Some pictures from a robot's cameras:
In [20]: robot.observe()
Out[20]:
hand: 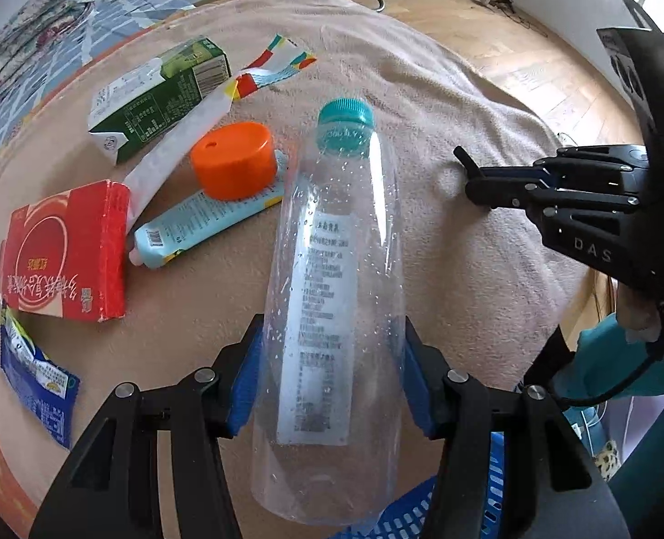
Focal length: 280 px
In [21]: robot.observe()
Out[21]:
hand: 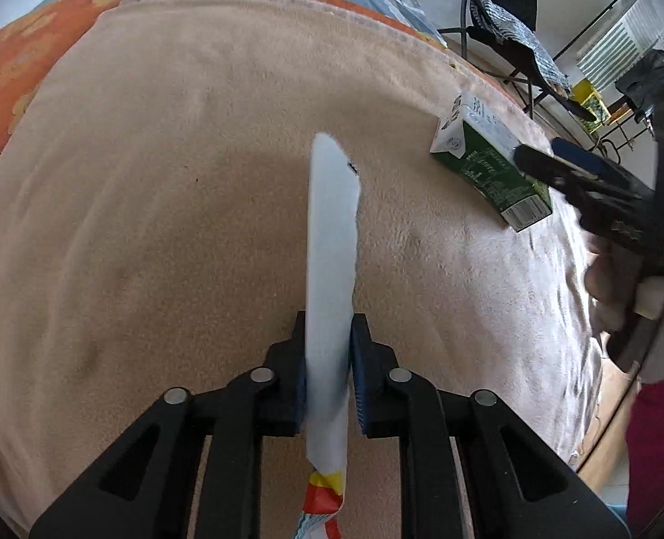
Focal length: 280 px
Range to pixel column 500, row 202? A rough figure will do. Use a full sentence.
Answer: By my estimate, pixel column 500, row 202 is 185 millimetres from the camera.
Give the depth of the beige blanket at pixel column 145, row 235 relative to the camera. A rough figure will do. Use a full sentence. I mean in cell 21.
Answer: In camera coordinates, the beige blanket at pixel column 145, row 235 has a depth of 104 millimetres.
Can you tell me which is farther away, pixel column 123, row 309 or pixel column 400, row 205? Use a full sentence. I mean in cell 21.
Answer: Between pixel column 123, row 309 and pixel column 400, row 205, the object deeper in the scene is pixel column 400, row 205.
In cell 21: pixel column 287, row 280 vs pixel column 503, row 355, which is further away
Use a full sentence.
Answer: When pixel column 287, row 280 and pixel column 503, row 355 are compared by camera distance, the farther is pixel column 503, row 355.
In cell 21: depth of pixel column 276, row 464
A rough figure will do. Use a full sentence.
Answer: From where the picture was taken, pixel column 276, row 464 is about 100 millimetres away.
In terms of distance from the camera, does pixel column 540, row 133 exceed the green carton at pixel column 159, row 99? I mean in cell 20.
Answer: Yes.
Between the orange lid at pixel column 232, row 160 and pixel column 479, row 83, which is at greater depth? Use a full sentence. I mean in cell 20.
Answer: Out of the orange lid at pixel column 232, row 160 and pixel column 479, row 83, the one further from the camera is pixel column 479, row 83.
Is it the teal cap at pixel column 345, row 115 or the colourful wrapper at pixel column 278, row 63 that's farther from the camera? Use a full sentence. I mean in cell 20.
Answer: Of the teal cap at pixel column 345, row 115 and the colourful wrapper at pixel column 278, row 63, the one farther from the camera is the colourful wrapper.
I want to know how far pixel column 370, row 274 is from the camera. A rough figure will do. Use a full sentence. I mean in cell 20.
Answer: Relative to the camera, pixel column 370, row 274 sits at a depth of 95 millimetres.
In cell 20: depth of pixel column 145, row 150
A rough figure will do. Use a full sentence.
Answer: The z-distance from the camera to pixel column 145, row 150 is 155 millimetres.
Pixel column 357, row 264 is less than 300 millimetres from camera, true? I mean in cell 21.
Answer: Yes.
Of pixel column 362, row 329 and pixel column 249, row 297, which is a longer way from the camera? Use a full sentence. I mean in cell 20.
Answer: Between pixel column 362, row 329 and pixel column 249, row 297, the one lying at greater depth is pixel column 249, row 297.
